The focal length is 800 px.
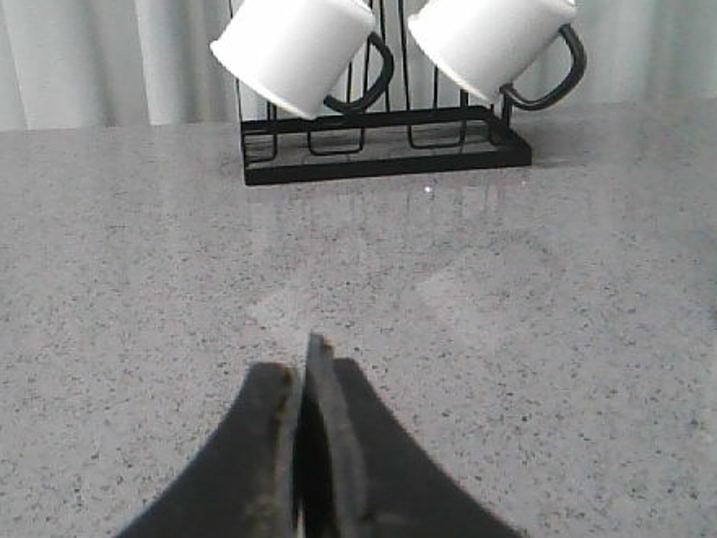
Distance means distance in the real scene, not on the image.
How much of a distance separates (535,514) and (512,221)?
10.51 inches

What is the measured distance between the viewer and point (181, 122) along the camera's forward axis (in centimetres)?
76.1

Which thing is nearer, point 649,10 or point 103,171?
point 103,171

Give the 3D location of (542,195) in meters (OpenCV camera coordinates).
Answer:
(0.130, -0.052, 0.577)

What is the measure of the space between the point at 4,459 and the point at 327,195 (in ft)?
1.026

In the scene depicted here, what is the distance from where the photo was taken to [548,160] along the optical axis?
0.647m

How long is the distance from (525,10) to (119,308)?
1.092 feet

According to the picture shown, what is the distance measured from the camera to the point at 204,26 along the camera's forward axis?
74.1 cm

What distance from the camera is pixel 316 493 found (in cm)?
10.4

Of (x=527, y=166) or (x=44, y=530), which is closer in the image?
(x=44, y=530)

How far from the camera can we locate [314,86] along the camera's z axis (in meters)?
0.555

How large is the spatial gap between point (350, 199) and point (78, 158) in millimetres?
255

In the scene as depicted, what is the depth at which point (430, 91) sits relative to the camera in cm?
78.0

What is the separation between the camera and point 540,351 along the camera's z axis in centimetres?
39.9

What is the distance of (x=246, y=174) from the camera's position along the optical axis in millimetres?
600

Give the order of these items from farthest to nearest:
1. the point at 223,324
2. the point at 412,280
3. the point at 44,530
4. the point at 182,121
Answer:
the point at 182,121
the point at 412,280
the point at 223,324
the point at 44,530

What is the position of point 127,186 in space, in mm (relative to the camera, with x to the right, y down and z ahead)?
(-181, -65, 611)

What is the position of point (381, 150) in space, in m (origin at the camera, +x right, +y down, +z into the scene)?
(0.019, -0.100, 0.671)

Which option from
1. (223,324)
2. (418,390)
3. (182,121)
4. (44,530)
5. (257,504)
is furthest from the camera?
(182,121)

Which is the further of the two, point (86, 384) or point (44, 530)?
point (86, 384)

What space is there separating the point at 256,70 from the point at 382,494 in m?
0.486

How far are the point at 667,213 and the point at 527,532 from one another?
1.037ft

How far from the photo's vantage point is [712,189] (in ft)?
1.917
